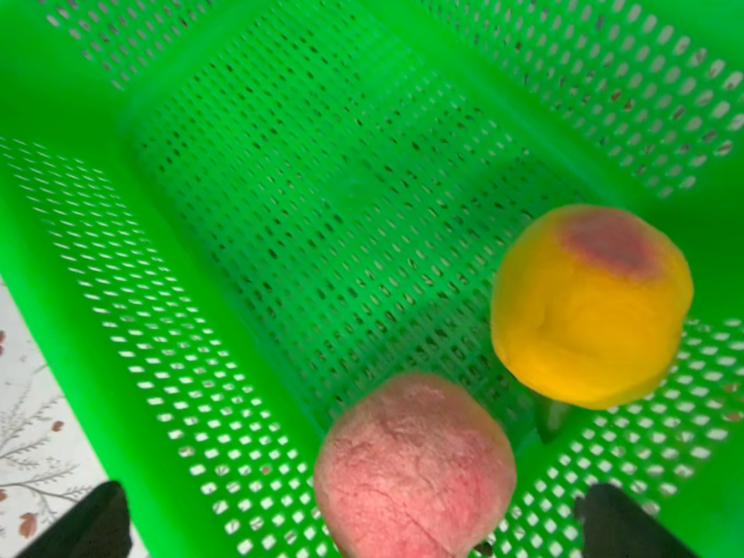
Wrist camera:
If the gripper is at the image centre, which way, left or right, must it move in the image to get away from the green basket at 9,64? Right.
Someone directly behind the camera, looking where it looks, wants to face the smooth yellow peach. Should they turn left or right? Right.
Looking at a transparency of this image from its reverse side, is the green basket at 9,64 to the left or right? Right.
